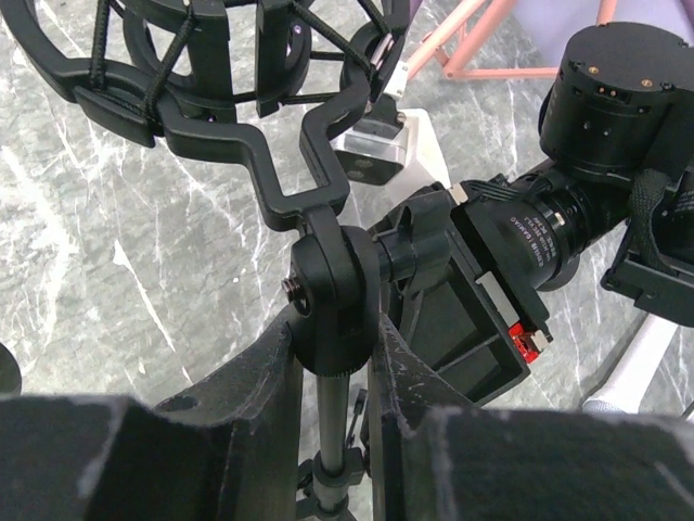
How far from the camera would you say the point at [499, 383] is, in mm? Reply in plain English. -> The point at [499, 383] sits 220 millimeters from the camera.
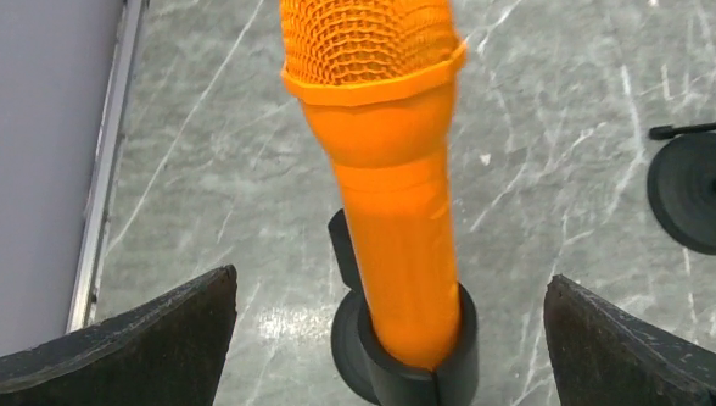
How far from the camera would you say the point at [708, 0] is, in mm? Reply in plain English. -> The point at [708, 0] sits 510 millimeters from the camera.
